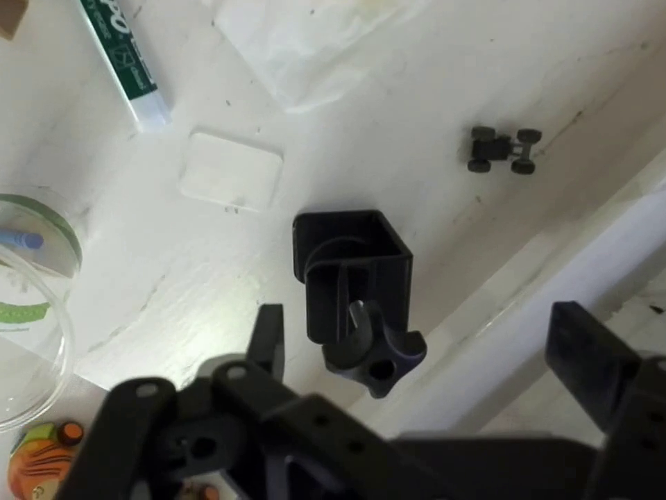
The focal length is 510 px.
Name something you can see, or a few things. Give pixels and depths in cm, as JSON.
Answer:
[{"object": "tiny black four-wheeled chassis", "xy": [492, 148], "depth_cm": 29.3}]

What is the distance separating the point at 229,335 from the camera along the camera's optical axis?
0.331 meters

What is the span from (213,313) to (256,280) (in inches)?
1.40

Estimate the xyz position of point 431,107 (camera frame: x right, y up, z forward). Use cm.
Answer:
(5.5, 8.0, 28.7)

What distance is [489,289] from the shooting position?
13.41 inches

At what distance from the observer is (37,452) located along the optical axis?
0.546 m

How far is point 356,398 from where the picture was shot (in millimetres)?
367

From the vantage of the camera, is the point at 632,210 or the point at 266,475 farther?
the point at 632,210

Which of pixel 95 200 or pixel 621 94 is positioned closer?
pixel 95 200

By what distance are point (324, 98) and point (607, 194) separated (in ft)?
0.613

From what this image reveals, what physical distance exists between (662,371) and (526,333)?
0.165m

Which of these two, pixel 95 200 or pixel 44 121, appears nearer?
pixel 44 121

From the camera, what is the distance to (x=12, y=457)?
55.9 centimetres

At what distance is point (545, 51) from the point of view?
28.5cm

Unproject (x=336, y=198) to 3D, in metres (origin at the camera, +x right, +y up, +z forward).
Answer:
(0.002, 0.030, 0.301)

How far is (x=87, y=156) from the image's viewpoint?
0.266m

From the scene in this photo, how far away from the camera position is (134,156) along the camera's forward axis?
27.0 cm

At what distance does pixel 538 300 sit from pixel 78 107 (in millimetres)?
256
